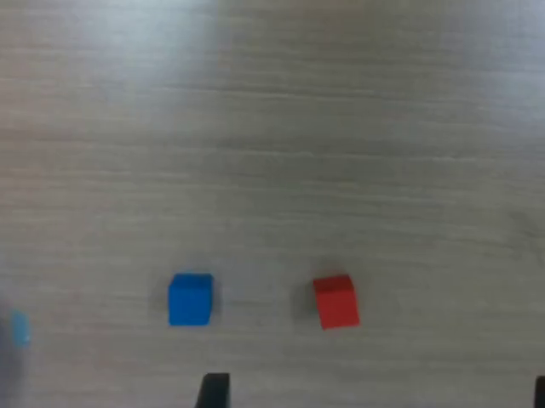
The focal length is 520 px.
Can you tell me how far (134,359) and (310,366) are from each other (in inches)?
4.83

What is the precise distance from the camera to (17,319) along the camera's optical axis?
1.176 ft

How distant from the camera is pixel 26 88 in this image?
326 mm

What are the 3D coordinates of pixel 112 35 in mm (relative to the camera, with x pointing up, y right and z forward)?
(104, -97, 320)

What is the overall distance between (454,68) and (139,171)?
209 mm

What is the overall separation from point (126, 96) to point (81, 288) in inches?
5.23

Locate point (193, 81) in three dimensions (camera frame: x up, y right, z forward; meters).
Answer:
(0.078, -0.049, 0.326)

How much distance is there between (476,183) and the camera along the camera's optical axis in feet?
1.122

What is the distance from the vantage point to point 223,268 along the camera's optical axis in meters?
0.352

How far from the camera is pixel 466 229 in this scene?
349 millimetres

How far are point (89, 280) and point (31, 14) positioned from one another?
0.171 meters

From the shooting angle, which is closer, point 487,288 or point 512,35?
point 512,35

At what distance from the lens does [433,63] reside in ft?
1.068

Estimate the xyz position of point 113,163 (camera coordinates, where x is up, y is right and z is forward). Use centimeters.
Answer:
(2.7, -10.2, 33.6)

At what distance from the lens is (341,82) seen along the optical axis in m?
0.327

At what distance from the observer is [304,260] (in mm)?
352

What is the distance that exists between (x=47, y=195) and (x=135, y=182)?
0.058m

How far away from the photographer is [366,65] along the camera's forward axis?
325 mm

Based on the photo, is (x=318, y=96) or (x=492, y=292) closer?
(x=318, y=96)

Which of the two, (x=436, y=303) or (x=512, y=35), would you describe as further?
(x=436, y=303)

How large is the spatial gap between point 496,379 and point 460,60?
22.3 centimetres
